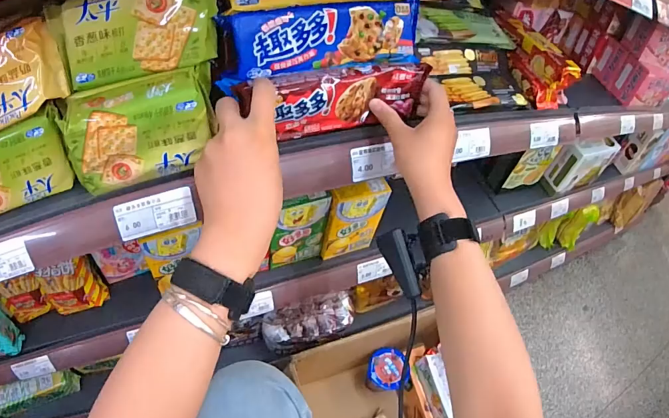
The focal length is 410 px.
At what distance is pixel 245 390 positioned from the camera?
17.69 inches

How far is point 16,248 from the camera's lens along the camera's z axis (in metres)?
0.311

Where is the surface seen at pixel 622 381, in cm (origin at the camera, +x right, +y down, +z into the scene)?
(104.2, 54.3, 108.5)

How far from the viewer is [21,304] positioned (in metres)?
0.502

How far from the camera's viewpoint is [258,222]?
0.308m

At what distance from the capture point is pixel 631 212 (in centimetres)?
126.7

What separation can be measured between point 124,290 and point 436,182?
1.717 ft

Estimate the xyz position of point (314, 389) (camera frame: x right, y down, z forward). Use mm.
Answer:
(-46, 460, 978)

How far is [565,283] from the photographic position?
128.2 centimetres

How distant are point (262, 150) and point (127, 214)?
15.5 cm

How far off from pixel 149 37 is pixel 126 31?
0.069 feet

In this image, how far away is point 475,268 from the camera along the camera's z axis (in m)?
0.336

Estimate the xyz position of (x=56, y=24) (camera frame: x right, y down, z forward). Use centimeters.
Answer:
(-23.3, -17.4, 27.3)

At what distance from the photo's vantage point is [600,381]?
3.547 feet

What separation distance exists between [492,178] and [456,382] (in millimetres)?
643

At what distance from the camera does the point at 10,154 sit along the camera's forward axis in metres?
0.285
